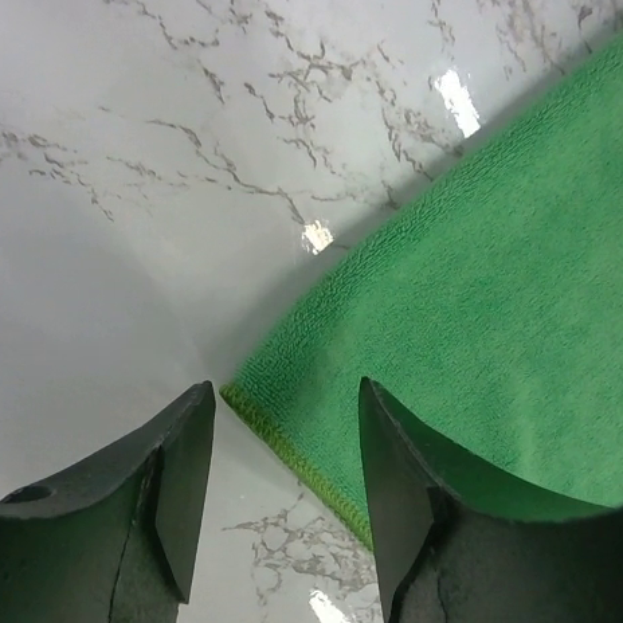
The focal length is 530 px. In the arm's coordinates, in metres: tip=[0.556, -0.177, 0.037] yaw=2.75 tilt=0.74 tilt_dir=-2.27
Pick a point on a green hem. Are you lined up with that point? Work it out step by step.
Green hem: at (250, 412)
Going straight down, the gripper lands at: (274, 378)
Error right in the image ~ -0.007 m
Error up in the image ~ -0.011 m
Image right, in the arm's axes = (cos(yaw), sin(yaw)) = (cos(2.75), sin(2.75)) = (-0.924, 0.382)
Image up, in the arm's axes = (-sin(yaw), cos(yaw)) = (-0.382, -0.924)
Move = error right * image right + error up * image up = -0.007 * (-0.924, 0.382) + (-0.011) * (-0.382, -0.924) = (0.011, 0.007) m
Goal = tip + move = (0.556, -0.177) + (0.011, 0.007) = (0.567, -0.170) m
Length of the move = sqrt(0.011**2 + 0.007**2) = 0.013 m
Lined up (within 0.02 m)? 0.013 < 0.02, so yes
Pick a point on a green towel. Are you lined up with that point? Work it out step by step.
Green towel: at (528, 305)
Going straight down, the gripper lands at: (274, 378)
Error right in the image ~ 0.094 m
Error up in the image ~ 0.017 m
Image right, in the arm's axes = (cos(yaw), sin(yaw)) = (cos(2.75), sin(2.75)) = (-0.924, 0.382)
Image up, in the arm's axes = (-sin(yaw), cos(yaw)) = (-0.382, -0.924)
Move = error right * image right + error up * image up = 0.094 * (-0.924, 0.382) + 0.017 * (-0.382, -0.924) = (-0.093, 0.020) m
Goal = tip + move = (0.556, -0.177) + (-0.093, 0.020) = (0.463, -0.157) m
Length of the move = sqrt((-0.093)**2 + 0.020**2) = 0.095 m
Lined up (within 0.02 m)? 0.095 >= 0.02, so no
